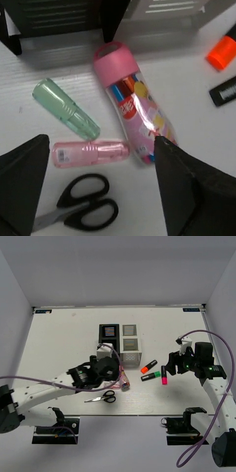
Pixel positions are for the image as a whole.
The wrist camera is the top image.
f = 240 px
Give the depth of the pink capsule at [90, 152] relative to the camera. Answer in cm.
26.9cm.

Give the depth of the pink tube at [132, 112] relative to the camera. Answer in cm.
24.2cm.

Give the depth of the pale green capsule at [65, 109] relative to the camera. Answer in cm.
25.9cm.

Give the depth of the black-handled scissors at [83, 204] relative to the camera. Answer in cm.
27.0cm.

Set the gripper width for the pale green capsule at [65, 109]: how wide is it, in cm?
2.5cm.

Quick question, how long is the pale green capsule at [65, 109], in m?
0.085m.

